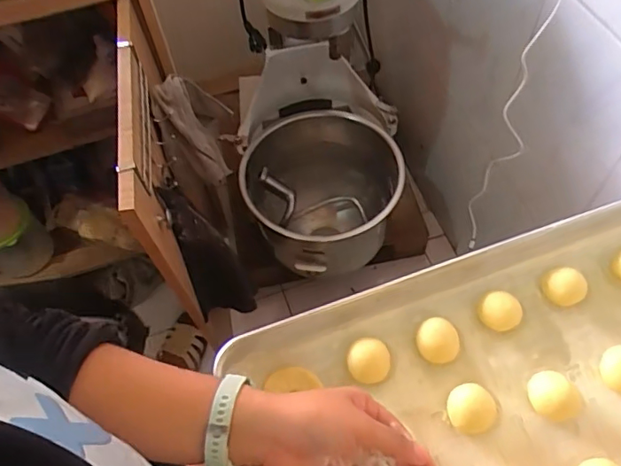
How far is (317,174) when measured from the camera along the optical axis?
4.138ft

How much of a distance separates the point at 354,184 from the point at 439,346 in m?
0.77

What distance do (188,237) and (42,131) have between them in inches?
19.95

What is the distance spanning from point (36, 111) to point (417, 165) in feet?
3.09

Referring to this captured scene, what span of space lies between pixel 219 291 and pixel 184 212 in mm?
240

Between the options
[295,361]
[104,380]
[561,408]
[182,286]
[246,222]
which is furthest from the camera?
[246,222]

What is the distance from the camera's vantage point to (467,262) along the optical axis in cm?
55.9

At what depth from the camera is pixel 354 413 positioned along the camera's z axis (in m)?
0.37

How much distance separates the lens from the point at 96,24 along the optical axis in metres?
1.06

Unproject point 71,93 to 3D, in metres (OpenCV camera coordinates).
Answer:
(-0.474, -0.276, 1.045)

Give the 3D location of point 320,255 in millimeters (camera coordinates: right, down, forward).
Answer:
(19, 45, 1054)

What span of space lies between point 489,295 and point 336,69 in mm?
755

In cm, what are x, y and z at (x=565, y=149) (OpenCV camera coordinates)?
(39.6, -13.0, 81.8)

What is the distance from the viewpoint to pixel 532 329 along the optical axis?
0.56 m

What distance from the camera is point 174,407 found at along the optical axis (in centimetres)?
35.7

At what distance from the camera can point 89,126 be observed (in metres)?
1.09

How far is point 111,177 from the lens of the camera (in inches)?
54.82

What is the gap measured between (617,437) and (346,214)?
0.85 meters

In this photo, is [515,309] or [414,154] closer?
[515,309]

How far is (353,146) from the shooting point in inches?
47.61

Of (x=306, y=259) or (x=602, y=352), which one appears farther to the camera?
(x=306, y=259)

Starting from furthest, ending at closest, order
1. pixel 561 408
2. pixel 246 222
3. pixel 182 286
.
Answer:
pixel 246 222 → pixel 182 286 → pixel 561 408
